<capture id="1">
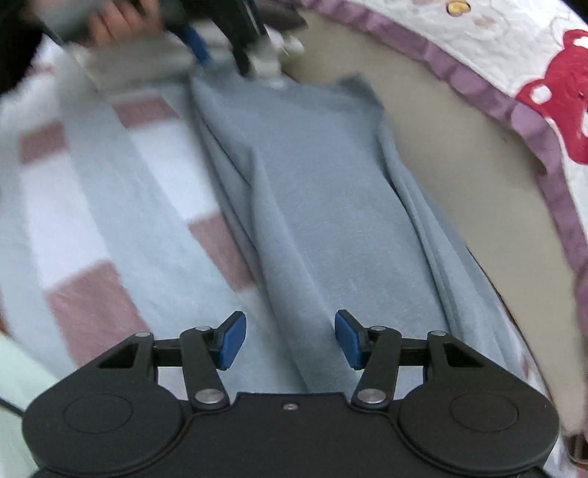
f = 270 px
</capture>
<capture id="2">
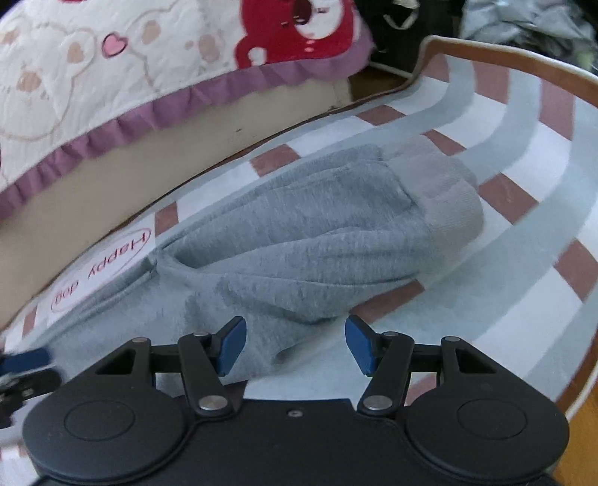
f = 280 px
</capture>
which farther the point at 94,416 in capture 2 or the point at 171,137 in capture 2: point at 171,137 in capture 2
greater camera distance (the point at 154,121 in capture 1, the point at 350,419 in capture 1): point at 154,121 in capture 1
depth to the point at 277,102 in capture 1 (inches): 14
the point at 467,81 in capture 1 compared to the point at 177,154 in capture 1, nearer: point at 177,154 in capture 1
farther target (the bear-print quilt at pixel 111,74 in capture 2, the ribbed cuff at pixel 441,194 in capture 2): bear-print quilt
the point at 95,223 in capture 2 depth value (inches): 16
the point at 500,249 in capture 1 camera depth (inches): 14
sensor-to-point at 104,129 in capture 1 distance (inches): 8
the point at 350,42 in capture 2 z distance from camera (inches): 13
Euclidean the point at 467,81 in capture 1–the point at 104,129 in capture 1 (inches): 18
